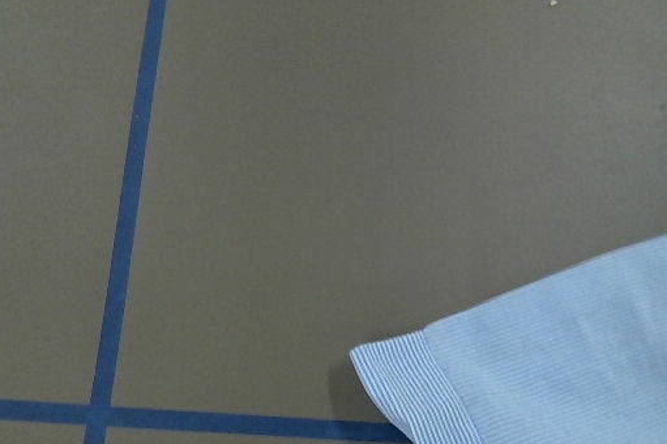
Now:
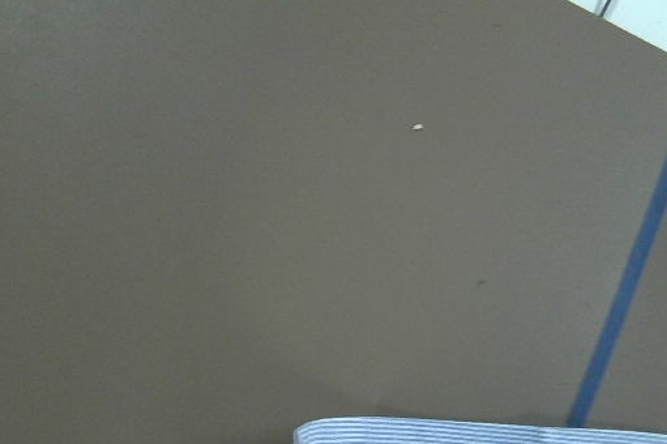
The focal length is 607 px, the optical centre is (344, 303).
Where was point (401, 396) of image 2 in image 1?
[636, 223]
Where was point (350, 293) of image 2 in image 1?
[560, 156]
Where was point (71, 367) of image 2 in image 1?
[376, 291]
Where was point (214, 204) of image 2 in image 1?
[423, 123]
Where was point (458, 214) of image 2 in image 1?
[612, 66]
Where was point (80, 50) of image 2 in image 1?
[259, 36]
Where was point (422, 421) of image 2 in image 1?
[661, 236]
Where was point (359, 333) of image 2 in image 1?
[582, 185]
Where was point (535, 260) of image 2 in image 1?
out of view
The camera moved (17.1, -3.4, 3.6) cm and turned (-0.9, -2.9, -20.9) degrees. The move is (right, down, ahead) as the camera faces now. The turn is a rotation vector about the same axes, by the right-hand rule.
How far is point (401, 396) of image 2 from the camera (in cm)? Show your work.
In image 1: (636, 223)
Lens distortion: small
With the camera's turn undone = (636, 223) rotated by (0.9, 2.9, 20.9) degrees = (686, 329)
Shift in x = 686 - 401 = 285 px
Pixels from centre = 686 - 344 = 342 px
Depth = (focal length * move right - pixels from centre * move ahead) / shift = (607 * 17.1 - 342 * 3.6) / 285 = (10379.7 - 1231.2) / 285 = 9148.5 / 285 = 32.1 cm
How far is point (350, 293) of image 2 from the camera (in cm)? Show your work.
In image 1: (560, 156)
Lens distortion: small
With the camera's turn undone = (560, 156) rotated by (0.9, 2.9, 20.9) degrees = (637, 237)
Shift in x = 637 - 350 = 287 px
Pixels from centre = 637 - 344 = 293 px
Depth = (focal length * move right - pixels from centre * move ahead) / shift = (607 * 17.1 - 293 * 3.6) / 287 = (10379.7 - 1054.8) / 287 = 9324.9 / 287 = 32.5 cm
